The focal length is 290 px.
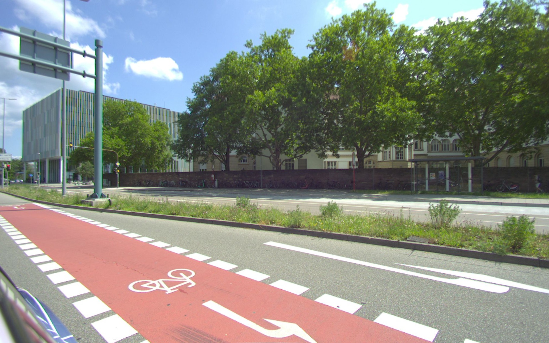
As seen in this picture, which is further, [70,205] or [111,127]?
[111,127]

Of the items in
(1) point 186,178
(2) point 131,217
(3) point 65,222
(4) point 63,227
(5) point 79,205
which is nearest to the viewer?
(4) point 63,227

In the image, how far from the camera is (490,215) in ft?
36.7

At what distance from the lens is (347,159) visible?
2330 inches

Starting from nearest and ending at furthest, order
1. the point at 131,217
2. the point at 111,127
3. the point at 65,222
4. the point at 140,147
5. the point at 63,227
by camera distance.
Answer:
1. the point at 63,227
2. the point at 65,222
3. the point at 131,217
4. the point at 140,147
5. the point at 111,127

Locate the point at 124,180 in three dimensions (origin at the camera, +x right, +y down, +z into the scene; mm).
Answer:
(-26199, 1796, 51257)

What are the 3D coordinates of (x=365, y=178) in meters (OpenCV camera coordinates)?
(10.04, 0.81, 30.07)

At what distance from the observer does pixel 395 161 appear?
5464 cm

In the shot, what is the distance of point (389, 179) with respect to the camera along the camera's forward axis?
29191 millimetres

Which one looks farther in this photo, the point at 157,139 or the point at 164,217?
the point at 157,139

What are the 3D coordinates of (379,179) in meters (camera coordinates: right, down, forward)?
(11.30, 0.91, 29.55)

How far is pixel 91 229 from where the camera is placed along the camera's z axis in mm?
7826

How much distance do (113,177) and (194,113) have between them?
86.9ft

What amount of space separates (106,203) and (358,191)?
1963 centimetres

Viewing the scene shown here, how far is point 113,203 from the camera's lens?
1209cm

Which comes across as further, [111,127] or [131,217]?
[111,127]

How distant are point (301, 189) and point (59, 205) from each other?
903 inches

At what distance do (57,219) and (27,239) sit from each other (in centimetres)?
353

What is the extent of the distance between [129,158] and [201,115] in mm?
29588

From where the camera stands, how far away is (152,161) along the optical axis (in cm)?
6369

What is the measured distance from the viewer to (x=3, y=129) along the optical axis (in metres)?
39.0

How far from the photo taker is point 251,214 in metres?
8.99

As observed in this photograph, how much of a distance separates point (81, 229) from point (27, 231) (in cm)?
132
